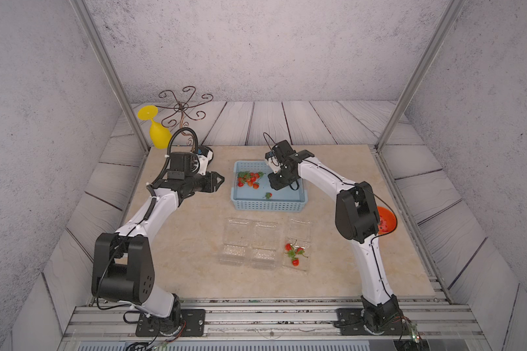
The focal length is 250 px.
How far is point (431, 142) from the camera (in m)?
0.927
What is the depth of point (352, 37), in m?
0.879
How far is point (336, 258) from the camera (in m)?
0.875
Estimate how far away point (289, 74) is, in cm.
98.7
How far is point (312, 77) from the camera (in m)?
0.995
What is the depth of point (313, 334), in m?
0.736
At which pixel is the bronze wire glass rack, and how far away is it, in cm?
(182, 107), 93.9 cm
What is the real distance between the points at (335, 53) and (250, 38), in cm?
32.4
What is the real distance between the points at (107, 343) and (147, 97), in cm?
88.1
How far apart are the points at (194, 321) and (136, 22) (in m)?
0.985
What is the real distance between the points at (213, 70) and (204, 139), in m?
0.371
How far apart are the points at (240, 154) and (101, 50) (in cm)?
69.8
